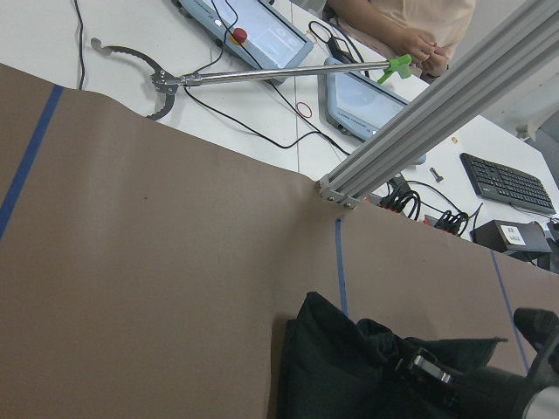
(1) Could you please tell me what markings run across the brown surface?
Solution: Strips of tape run across the brown surface in straight lines.
(2) I want the one farther from the camera, pixel (118, 186) or pixel (496, 388). Answer in a sentence.
Solution: My answer is pixel (118, 186).
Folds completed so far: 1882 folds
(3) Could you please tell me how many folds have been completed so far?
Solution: So far, 1882 folds have been completed.
(4) Seen from the camera, which is farther off, pixel (404, 237) or pixel (204, 51)? Answer in a sentence.
Solution: Pixel (204, 51) sits farther back.
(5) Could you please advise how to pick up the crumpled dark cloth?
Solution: Pinch a raised fold and lift gently.
(6) checking depth order, pixel (349, 150) or pixel (534, 179) nearer the camera? Answer in a sentence.
Solution: Pixel (349, 150) is closer to the camera.
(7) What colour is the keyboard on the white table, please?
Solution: The keyboard is black.
(8) Find out if the T-shirt near (349, 374) is farther than 10 inches from the camera
Solution: yep
